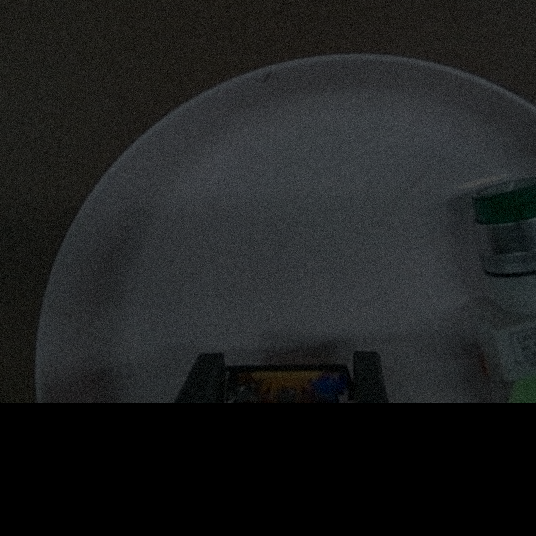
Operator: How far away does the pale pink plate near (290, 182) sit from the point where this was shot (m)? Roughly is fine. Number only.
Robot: 0.17
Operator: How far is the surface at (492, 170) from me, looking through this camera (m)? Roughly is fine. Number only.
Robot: 0.16
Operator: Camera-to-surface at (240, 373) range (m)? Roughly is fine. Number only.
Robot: 0.15
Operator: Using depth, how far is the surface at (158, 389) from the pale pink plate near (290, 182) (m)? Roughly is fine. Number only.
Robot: 0.08
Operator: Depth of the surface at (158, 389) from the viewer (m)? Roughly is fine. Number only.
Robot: 0.18
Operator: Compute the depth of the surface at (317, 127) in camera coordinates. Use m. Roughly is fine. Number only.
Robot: 0.17
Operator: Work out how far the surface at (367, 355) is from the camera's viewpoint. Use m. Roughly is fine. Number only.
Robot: 0.16
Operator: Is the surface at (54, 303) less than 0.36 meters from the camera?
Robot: Yes
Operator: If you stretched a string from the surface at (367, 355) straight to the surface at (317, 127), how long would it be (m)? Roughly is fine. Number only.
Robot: 0.07
